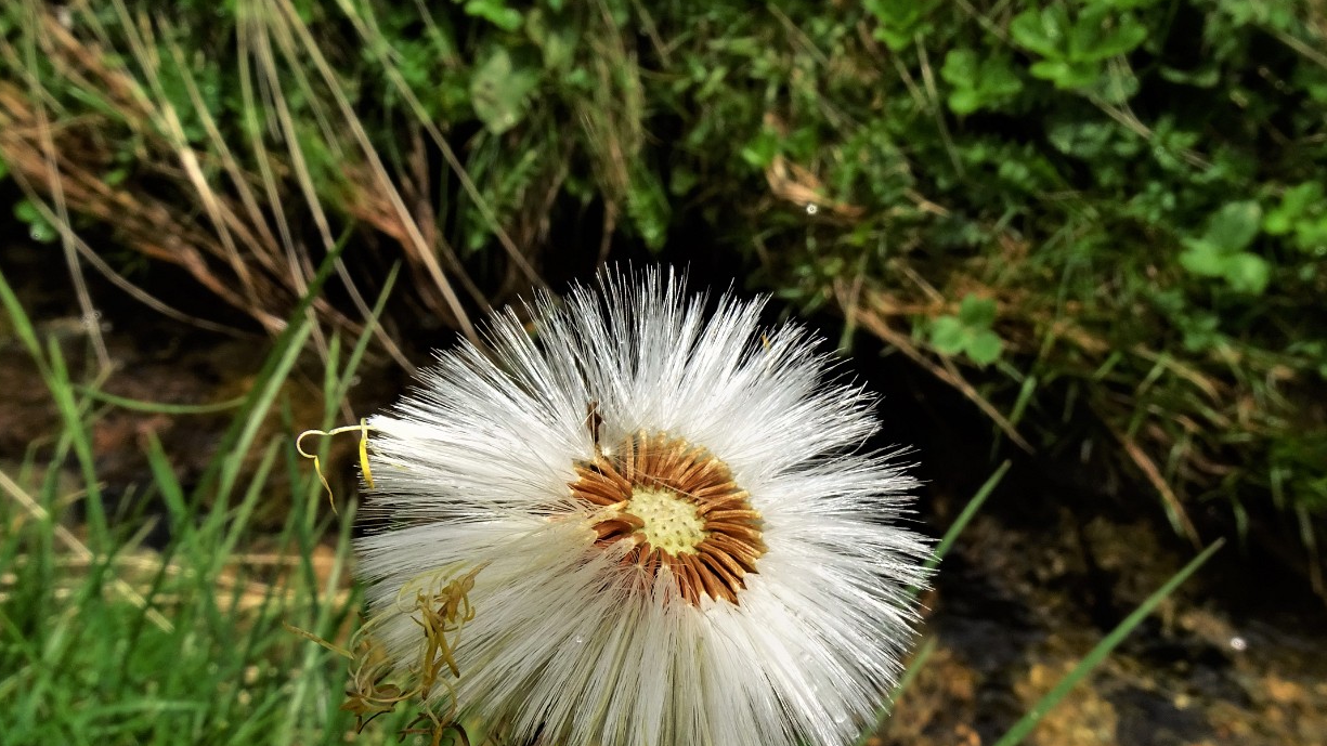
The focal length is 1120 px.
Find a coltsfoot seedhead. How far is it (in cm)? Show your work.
Pixel: (639, 550)
Opposite edges: (371, 505), (912, 596)
Size in pixels = √((912 - 371)² + (596 - 505)²) = 549 px
Real size ≈ 3.9 cm
Distance from the camera = focal length × real size / size in pixels = 1120 × 3.9 / 549 = 8.0 cm
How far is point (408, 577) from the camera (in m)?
0.08
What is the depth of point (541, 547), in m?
0.08
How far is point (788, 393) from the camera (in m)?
0.09
